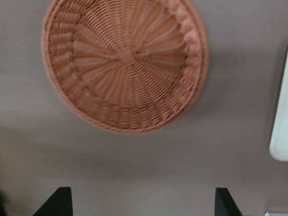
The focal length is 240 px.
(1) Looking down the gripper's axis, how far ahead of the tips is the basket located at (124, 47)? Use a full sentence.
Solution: The forward distance from the fingertips along the approach axis to the basket located at (124, 47) is 12 inches.
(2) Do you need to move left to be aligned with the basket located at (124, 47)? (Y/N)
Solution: Y
